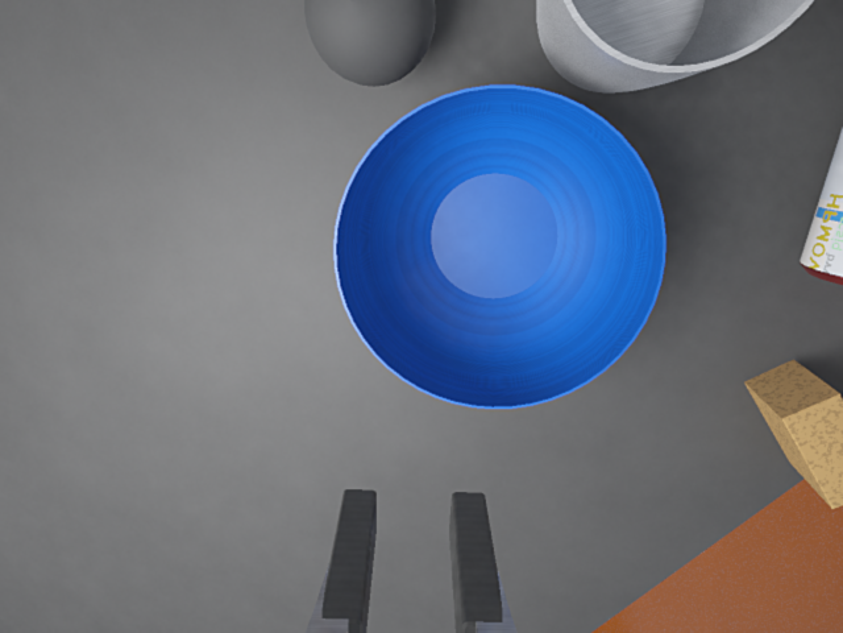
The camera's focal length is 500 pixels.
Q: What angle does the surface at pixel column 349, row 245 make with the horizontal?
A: Roughly 81 deg
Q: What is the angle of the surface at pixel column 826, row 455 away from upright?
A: Roughly 90 deg
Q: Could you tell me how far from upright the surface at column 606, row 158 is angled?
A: Roughly 23 deg
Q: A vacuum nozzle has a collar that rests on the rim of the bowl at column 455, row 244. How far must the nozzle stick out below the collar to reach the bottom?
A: Roughly 7.2 cm
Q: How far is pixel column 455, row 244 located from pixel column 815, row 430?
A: Roughly 23.1 cm
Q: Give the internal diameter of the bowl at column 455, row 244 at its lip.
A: Roughly 16.0 cm
